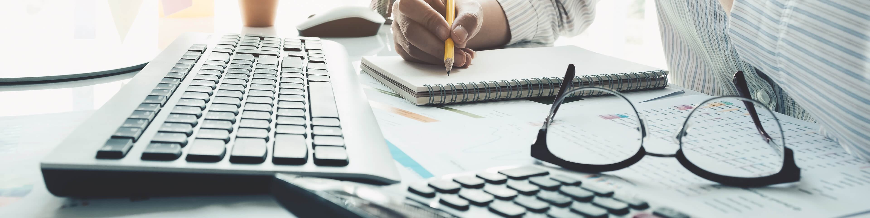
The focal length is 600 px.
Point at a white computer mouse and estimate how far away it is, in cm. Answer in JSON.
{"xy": [342, 23], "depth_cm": 69.0}
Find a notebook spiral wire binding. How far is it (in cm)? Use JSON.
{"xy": [542, 87], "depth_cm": 41.1}
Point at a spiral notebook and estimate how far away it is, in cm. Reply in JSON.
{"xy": [511, 74], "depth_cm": 43.2}
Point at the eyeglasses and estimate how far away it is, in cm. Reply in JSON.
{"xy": [699, 138], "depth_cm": 32.2}
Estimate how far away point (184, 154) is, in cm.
23.4
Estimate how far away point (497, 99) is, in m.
0.407
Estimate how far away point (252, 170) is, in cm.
23.1
